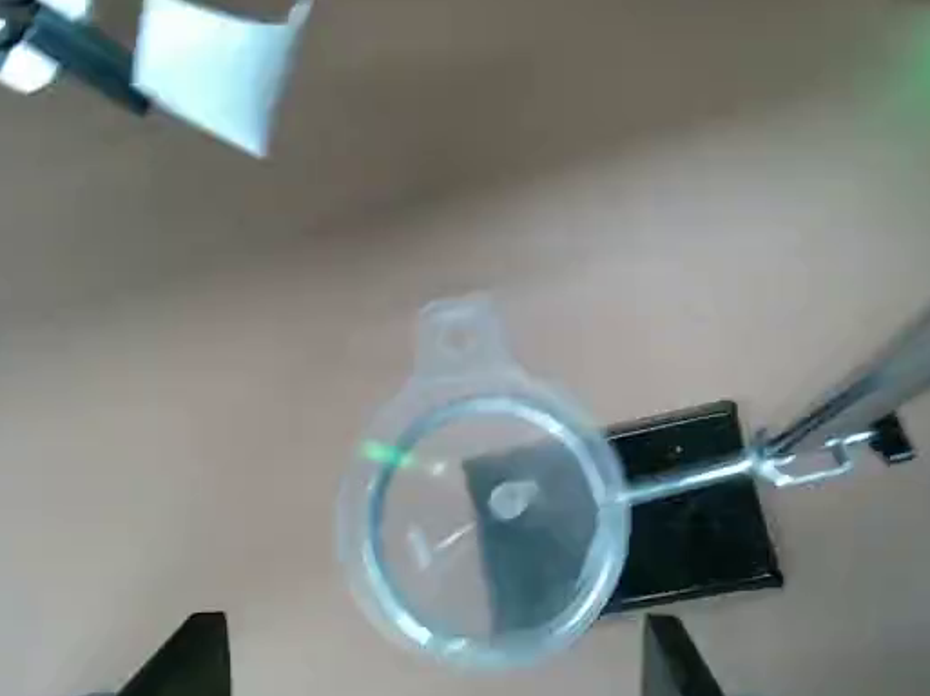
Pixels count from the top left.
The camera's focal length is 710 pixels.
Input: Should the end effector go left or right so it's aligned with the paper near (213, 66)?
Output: Left.
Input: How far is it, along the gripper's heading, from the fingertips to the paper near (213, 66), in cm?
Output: About 20.1 centimeters.
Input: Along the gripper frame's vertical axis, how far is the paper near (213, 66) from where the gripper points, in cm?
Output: Up 18.5 centimeters.
